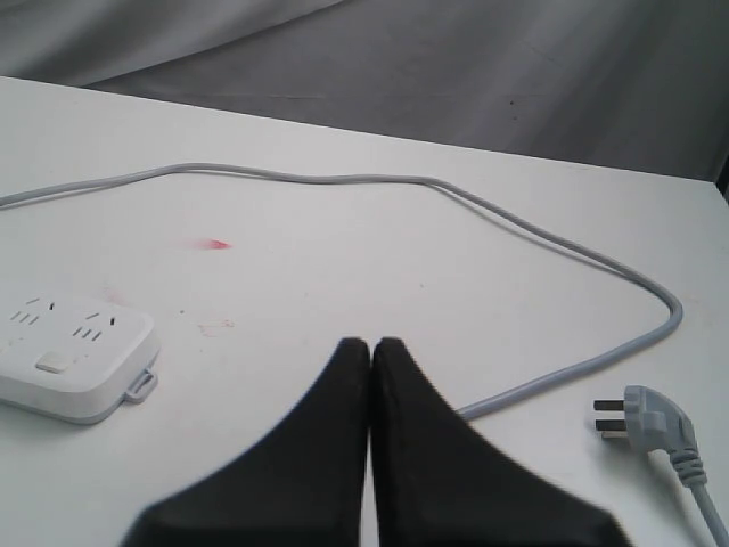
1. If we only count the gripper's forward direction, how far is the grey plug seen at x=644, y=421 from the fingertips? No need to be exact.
Approx. 15 cm.
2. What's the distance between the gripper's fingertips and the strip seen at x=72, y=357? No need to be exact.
The gap is 26 cm.
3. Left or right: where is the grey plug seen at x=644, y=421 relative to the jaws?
The answer is right.
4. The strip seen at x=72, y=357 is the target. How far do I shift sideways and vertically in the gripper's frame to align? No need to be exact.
In the end effector's frame, pointing the fingers straight at the strip seen at x=72, y=357 calls for a shift of 16 cm to the left and 9 cm down.
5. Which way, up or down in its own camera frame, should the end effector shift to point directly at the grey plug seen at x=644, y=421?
Go down to aim at the grey plug seen at x=644, y=421.
